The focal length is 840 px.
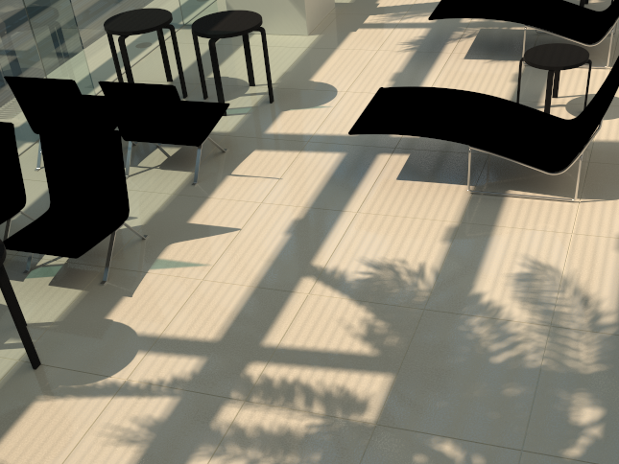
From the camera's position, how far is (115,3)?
9.61 m

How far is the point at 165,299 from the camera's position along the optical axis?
5.94 m

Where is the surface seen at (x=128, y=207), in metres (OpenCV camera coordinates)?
(-1.36, -0.17, 6.44)

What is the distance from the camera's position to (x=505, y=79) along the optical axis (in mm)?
8703

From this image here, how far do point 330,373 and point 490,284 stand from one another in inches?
54.5

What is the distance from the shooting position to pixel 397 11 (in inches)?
423

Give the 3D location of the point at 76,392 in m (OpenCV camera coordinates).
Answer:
(-1.46, 1.00, 5.15)

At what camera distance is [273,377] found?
16.8 ft

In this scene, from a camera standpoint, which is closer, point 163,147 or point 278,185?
point 278,185

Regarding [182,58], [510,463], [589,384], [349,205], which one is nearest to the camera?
[510,463]

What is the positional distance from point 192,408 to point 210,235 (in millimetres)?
2001

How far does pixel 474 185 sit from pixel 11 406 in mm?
3944

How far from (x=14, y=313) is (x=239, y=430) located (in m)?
1.61

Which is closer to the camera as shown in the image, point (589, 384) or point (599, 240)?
point (589, 384)

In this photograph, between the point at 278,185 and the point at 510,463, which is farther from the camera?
the point at 278,185

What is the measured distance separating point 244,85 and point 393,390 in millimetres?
5081

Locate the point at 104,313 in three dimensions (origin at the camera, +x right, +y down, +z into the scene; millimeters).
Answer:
(-1440, 568, 5869)

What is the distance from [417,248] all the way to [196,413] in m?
2.19

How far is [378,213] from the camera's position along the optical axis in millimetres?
6692

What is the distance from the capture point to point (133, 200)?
7.25 metres

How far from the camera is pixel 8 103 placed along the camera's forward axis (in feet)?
26.4

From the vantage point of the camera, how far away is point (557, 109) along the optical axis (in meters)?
8.00

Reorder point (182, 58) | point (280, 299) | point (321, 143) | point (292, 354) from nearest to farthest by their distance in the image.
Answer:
point (292, 354), point (280, 299), point (321, 143), point (182, 58)
